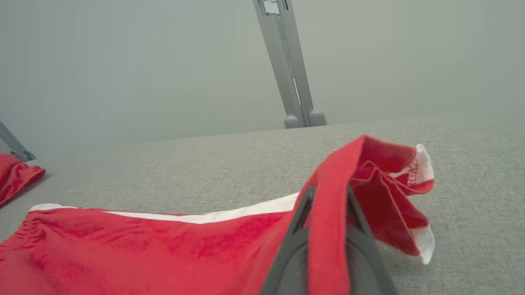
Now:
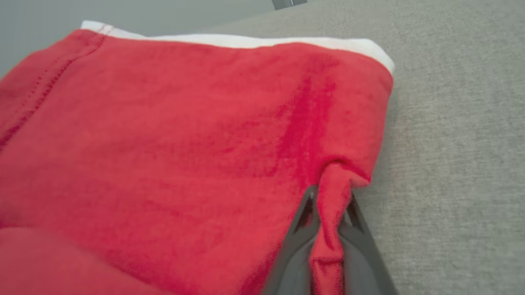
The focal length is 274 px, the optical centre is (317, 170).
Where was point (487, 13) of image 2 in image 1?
[439, 191]
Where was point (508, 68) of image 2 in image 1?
[444, 258]
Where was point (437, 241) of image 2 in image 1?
out of view
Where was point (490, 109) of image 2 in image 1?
out of view
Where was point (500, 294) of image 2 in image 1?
out of view
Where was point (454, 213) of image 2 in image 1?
out of view
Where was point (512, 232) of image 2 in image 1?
out of view
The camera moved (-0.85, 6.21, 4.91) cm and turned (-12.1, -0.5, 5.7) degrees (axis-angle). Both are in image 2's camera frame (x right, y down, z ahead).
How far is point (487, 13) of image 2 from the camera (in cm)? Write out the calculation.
In image 1: (439, 191)
Lens distortion: small
Corrected for the turn = (439, 191) rotated by (12.1, 0.5, -5.7) degrees = (442, 120)
Disparity in y = 120 - 13 = 107 px
Pixels from centre = 120 - 170 = -50 px
Depth = (focal length × move down - pixels from centre × move ahead) / disparity = (274 × 6.21 - (-50) × 4.91) / 107 = (1701.54 - (-245.5)) / 107 = 1947.04 / 107 = 18.2 cm
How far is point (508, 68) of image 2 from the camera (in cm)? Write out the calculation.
In image 1: (444, 258)
Lens distortion: small
Corrected for the turn = (444, 258) rotated by (12.1, 0.5, -5.7) degrees = (447, 185)
Disparity in y = 185 - 68 = 117 px
Pixels from centre = 185 - 170 = 15 px
Depth = (focal length × move down - pixels from centre × move ahead) / disparity = (274 × 6.21 - 15 × 4.91) / 117 = (1701.54 - 73.65) / 117 = 1627.89 / 117 = 13.9 cm
